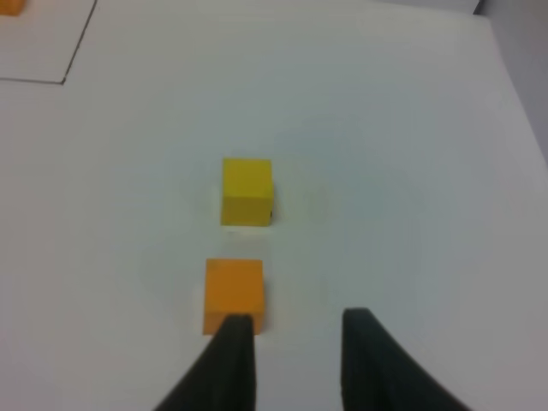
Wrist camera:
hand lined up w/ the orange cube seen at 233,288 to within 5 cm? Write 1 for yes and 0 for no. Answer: 0
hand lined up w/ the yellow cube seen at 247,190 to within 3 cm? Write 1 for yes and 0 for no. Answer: 0
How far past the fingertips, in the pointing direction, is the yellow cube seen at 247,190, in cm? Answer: 28.0 cm
